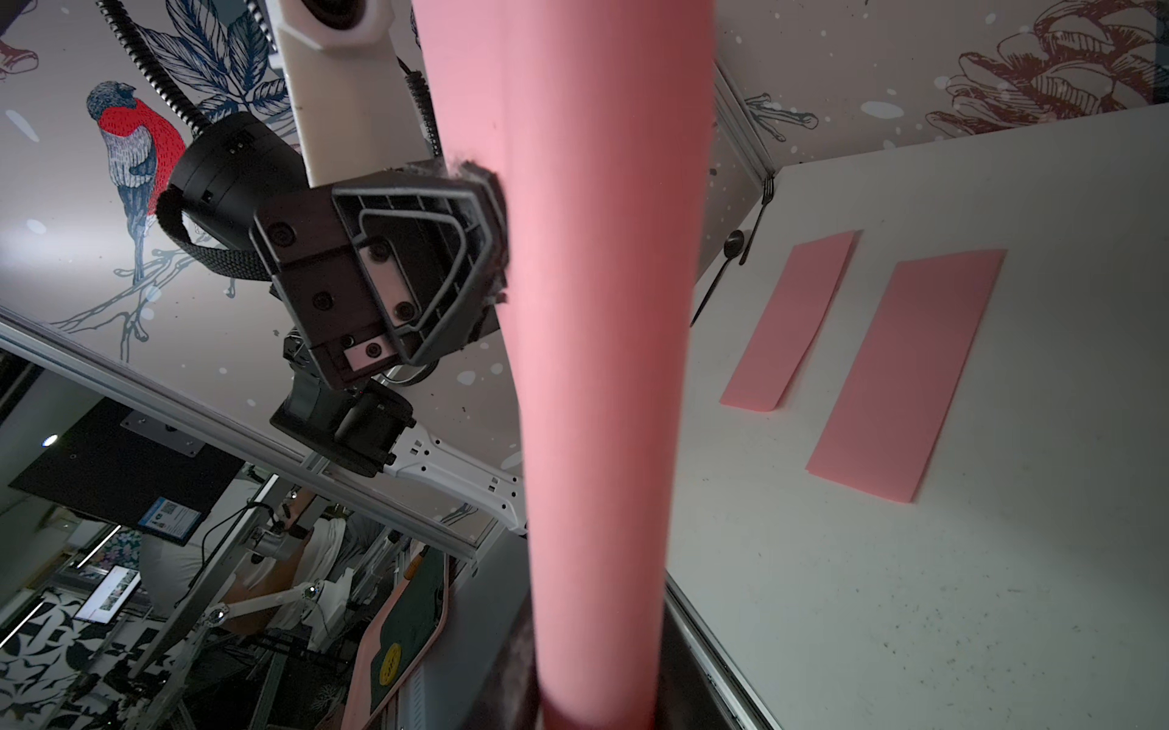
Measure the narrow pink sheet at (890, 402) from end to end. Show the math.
Physical span ≈ 29.8 cm
Opposite edges: (857, 489), (947, 255)
Apparent span = sqrt((947 - 857)^2 + (489 - 255)^2) = 251 px
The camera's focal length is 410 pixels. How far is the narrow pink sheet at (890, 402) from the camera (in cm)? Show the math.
Depth = focal length * physical span / apparent span = 410 * 29.8 / 251 = 48.7 cm
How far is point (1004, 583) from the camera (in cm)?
32.0
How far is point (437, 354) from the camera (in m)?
0.155
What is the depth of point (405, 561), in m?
1.121
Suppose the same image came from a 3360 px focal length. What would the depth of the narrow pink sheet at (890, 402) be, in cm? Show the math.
Depth = focal length * physical span / apparent span = 3360 * 29.8 / 251 = 398.9 cm
